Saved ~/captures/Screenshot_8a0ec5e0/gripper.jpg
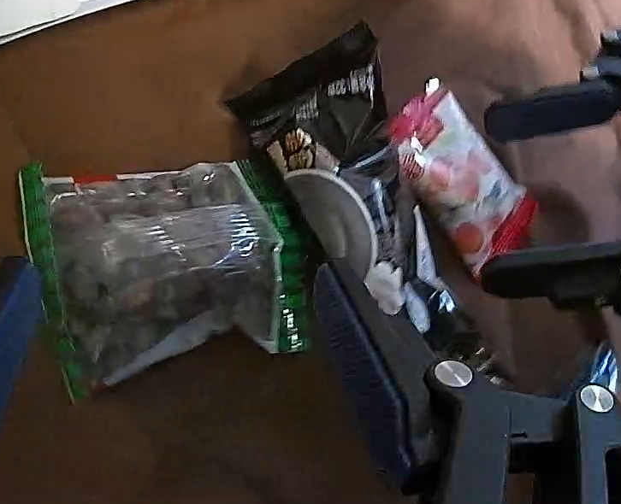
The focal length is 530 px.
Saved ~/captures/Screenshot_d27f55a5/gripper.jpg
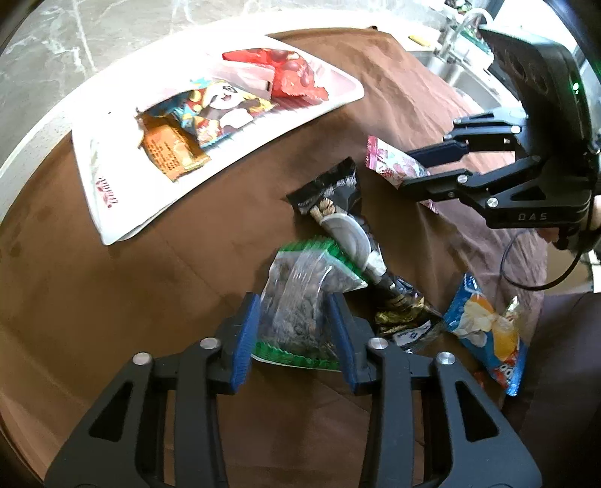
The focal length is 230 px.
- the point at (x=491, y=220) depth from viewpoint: 0.12 metres
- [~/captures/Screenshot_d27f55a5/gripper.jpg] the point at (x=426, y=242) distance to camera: 0.20 metres
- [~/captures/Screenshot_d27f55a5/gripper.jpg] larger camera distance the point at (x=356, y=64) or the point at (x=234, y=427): the point at (x=356, y=64)
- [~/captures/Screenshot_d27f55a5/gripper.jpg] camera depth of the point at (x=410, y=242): 0.20 metres
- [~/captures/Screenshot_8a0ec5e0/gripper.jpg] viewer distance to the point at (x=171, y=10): 0.20 metres
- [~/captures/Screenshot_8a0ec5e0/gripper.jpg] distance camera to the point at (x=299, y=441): 0.18 metres
